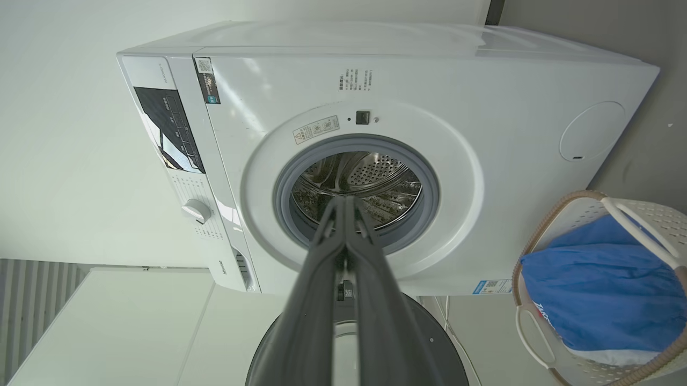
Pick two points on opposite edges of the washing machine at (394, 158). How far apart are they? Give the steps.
Actual size ≈ 80.7 cm
Edges: (158, 155), (602, 161)
Size in the image = √((602 - 158)² + (161 - 155)²) = 444 px
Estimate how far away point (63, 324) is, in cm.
124.6
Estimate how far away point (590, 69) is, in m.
0.37
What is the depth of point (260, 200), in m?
0.53
